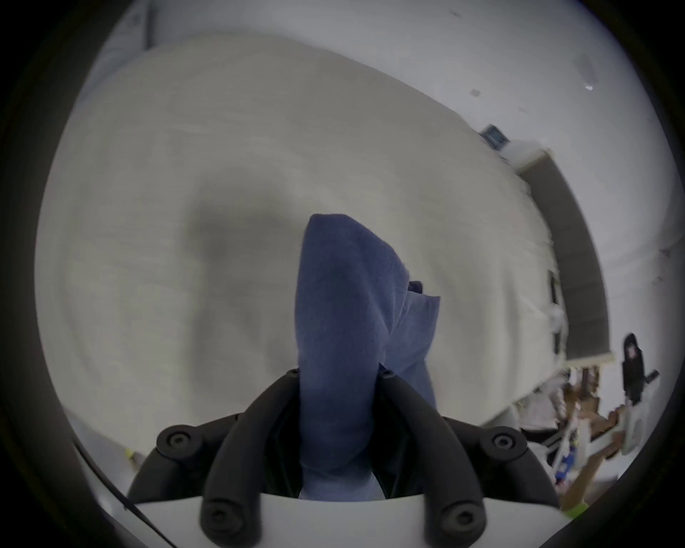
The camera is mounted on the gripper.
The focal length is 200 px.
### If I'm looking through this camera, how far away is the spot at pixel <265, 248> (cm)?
19.6 cm

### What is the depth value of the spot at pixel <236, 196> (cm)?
19.5 cm

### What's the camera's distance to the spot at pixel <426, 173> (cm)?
34.6 cm

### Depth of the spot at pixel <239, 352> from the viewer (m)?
0.163 m

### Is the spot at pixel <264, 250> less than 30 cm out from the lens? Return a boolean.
True

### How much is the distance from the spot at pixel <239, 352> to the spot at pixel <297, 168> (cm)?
22.4 cm

